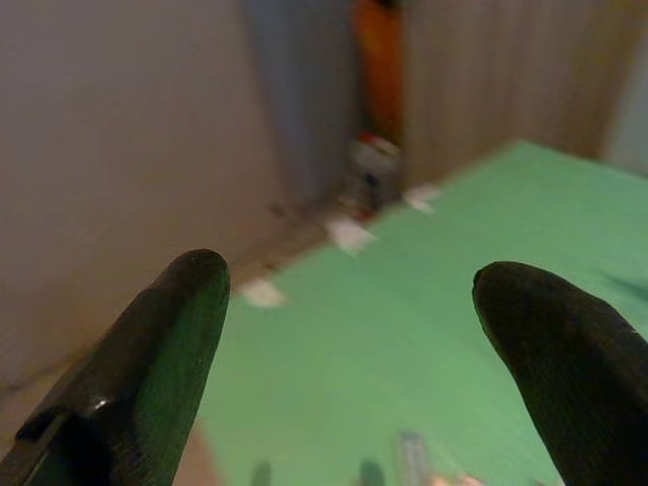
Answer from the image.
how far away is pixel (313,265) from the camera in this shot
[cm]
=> Depth: 49.1cm.
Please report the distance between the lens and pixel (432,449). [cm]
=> Maybe 30.7cm.
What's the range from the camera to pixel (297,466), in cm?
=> 31.1cm or so.
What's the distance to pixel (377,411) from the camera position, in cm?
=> It's roughly 33.6cm from the lens.
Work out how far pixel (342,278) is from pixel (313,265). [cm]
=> Somewhere around 4.4cm.
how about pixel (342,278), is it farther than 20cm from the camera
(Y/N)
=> Y
